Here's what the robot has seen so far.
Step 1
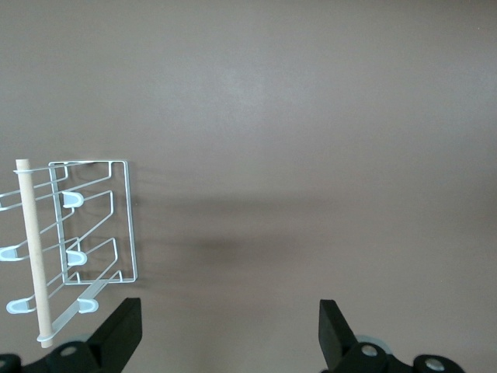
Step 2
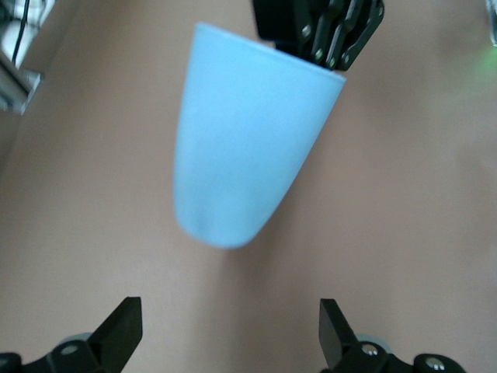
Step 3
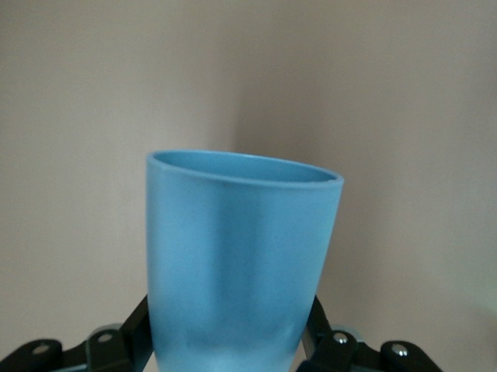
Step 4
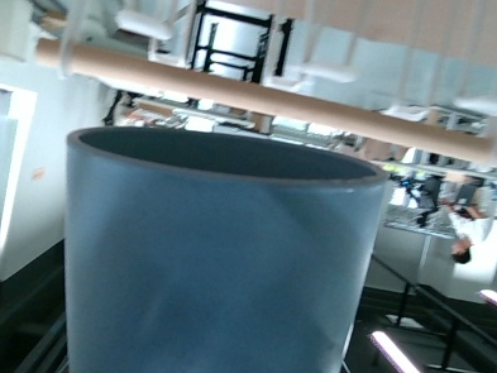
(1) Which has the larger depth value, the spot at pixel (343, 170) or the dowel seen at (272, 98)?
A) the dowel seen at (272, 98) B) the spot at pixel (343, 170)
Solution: A
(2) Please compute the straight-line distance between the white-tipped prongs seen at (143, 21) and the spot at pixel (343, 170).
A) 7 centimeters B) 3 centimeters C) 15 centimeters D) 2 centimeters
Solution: C
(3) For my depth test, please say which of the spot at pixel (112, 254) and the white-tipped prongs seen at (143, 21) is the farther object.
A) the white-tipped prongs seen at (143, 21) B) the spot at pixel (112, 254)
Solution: A
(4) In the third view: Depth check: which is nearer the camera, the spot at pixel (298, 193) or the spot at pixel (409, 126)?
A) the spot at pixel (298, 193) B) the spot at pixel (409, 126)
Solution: A
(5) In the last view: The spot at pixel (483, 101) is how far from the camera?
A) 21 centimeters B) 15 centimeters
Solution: A
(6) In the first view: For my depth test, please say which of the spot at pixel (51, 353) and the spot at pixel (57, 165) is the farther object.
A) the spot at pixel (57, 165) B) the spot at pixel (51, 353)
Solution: A
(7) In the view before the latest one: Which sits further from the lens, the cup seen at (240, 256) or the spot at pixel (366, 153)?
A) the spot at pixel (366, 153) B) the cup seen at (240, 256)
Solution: A
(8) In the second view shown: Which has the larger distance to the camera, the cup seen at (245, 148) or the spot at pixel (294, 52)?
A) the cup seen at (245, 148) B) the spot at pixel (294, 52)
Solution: B
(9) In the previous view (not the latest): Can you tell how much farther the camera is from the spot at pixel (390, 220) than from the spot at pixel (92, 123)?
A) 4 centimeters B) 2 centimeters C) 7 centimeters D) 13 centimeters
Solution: C
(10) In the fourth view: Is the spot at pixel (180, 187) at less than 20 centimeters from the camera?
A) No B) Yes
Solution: B
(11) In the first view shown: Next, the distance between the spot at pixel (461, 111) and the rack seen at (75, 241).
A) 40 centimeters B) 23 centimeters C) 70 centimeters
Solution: C
